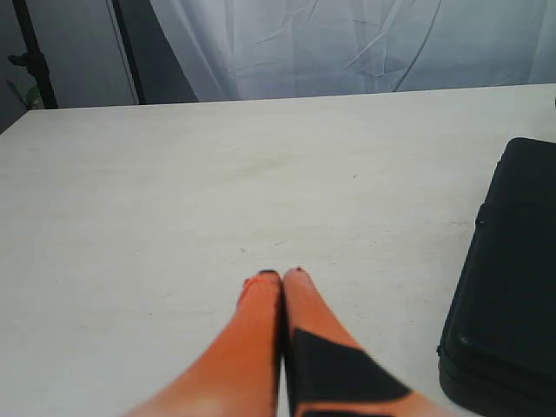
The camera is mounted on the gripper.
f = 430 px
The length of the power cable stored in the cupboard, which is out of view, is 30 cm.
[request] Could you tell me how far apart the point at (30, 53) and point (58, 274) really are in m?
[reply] 0.566 meters
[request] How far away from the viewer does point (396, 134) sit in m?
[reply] 0.585 meters
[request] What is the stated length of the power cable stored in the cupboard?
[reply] The stated length of the power cable is 30 cm.
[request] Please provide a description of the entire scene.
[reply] A pale, mostly empty tabletop fills the view, with a black case-like object at its right edge and orange and black gripper fingers reaching in from the bottom. Behind the table hangs a light grey sheet, and dark upright poles are visible at the upper left.
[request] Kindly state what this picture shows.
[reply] The picture shows a gripper with orange and black fingers above a largely bare, light-coloured table, with a black object at the right.
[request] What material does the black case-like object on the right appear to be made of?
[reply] It appears to be made of plastic.
